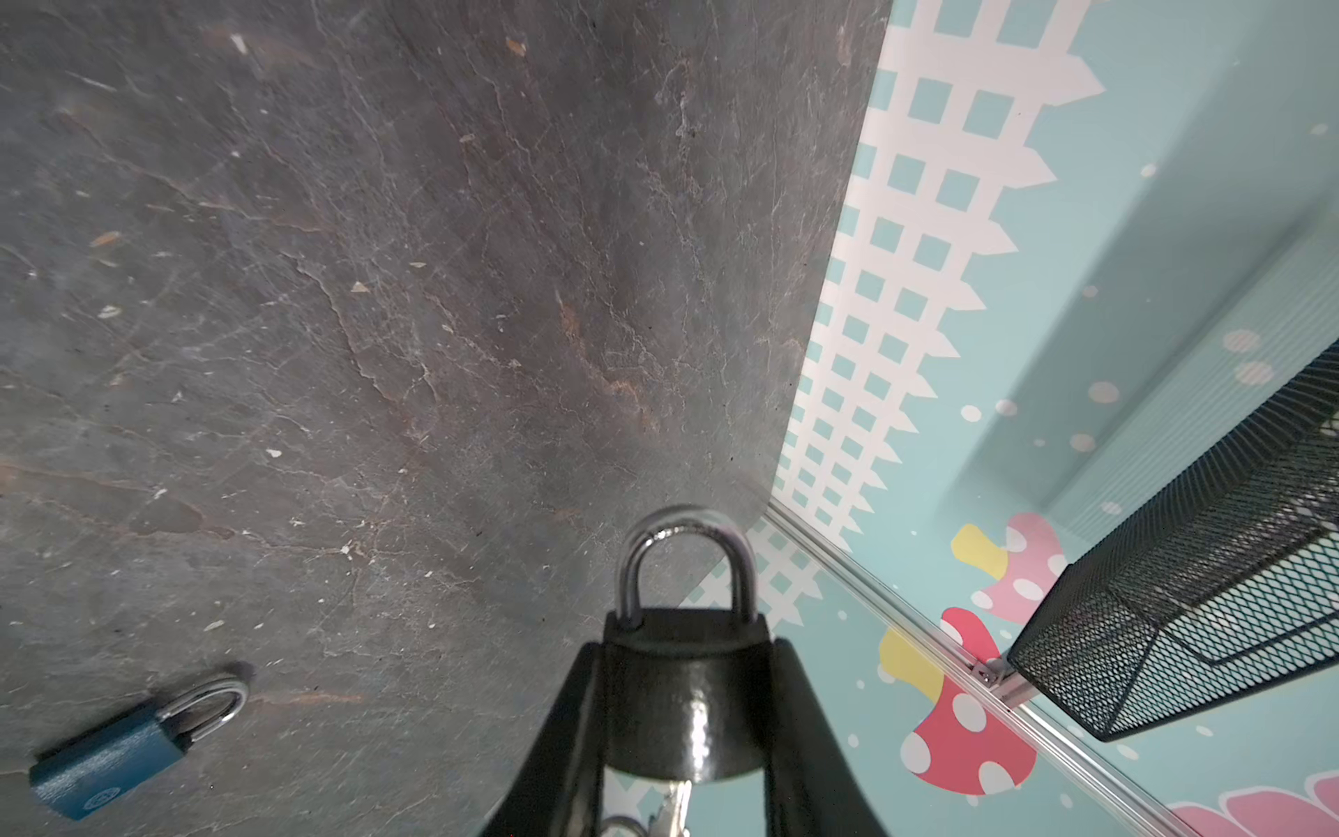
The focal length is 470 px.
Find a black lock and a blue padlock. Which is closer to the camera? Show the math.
Black lock: at (685, 660), depth ~ 8.1 cm
Blue padlock: at (127, 751), depth ~ 20.3 cm
Depths: 8.1 < 20.3
Closer to the camera: black lock
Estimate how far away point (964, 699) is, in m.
0.713
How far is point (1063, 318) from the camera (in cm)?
43.1
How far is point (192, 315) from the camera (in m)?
0.159
